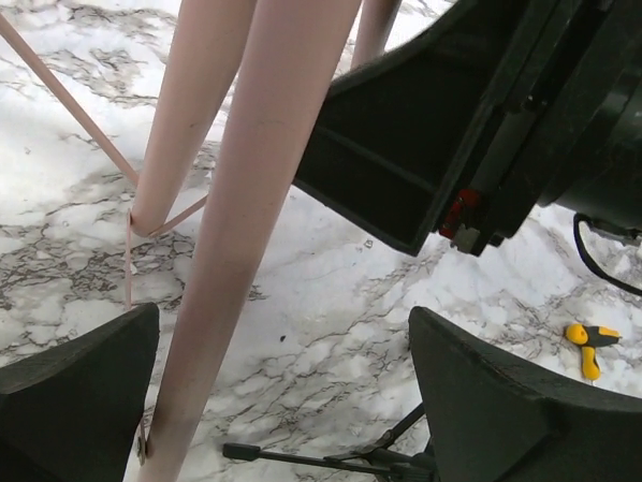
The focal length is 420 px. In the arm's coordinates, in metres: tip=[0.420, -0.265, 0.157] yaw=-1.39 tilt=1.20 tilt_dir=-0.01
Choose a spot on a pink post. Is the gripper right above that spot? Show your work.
Pink post: pixel (296, 40)
Where the gripper would land: (194, 346)
Offset right in the image ≈ -0.033 m, after correcting for the viewing angle (in raw pixels, the point is right of the landing spot)
Offset up in the image ≈ 0.037 m
Image right, in the arm's axes = (cos(yaw), sin(yaw)) = (cos(-1.39), sin(-1.39)) = (0.180, -0.984)
Image up, in the arm's axes = (-sin(yaw), cos(yaw)) = (0.984, 0.180)
Move = offset right × image right + offset up × image up = -0.033 × (0.180, -0.984) + 0.037 × (0.984, 0.180) = (0.030, 0.039) m
Goal = tip + move = (0.420, -0.265) + (0.030, 0.039) = (0.450, -0.226) m
Distance to move = √(0.030² + 0.039²) = 0.049 m
Lined up (within 0.02 m)? 0.049 ≥ 0.02, so no
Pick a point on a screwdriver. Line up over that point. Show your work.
Screwdriver: pixel (588, 337)
Where the gripper would land: (194, 346)
Offset right in the image ≈ 0.390 m
Offset up in the image ≈ 0.020 m
Image right, in the arm's axes = (cos(yaw), sin(yaw)) = (cos(-1.39), sin(-1.39)) = (0.180, -0.984)
Image up, in the arm's axes = (-sin(yaw), cos(yaw)) = (0.984, 0.180)
Move = offset right × image right + offset up × image up = 0.390 × (0.180, -0.984) + 0.020 × (0.984, 0.180) = (0.090, -0.380) m
Goal = tip + move = (0.420, -0.265) + (0.090, -0.380) = (0.510, -0.645) m
Distance to move = √(0.090² + (-0.380)²) = 0.391 m
Lined up to begin with (within 0.02 m)? 0.391 ≥ 0.02, so no
